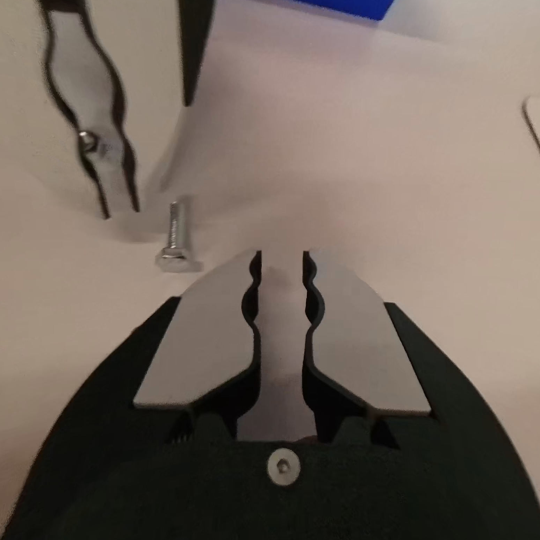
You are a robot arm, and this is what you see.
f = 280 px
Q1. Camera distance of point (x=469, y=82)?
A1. 27.3 centimetres.

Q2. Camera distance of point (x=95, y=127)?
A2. 16.9 centimetres.

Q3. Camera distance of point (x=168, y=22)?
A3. 9.6 centimetres.

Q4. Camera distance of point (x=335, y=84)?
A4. 22.8 centimetres.

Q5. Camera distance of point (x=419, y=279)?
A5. 18.6 centimetres.

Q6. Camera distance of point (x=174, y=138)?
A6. 12.4 centimetres.

